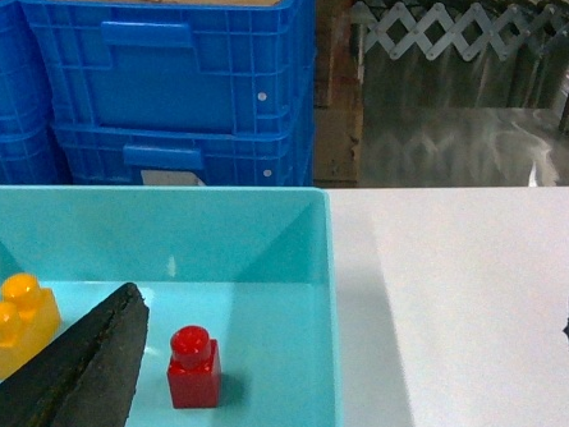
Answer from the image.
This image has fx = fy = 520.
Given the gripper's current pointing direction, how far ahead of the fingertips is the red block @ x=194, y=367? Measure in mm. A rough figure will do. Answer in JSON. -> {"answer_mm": 161}
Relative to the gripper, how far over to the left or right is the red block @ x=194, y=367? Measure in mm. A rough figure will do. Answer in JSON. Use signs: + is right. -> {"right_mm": -88}
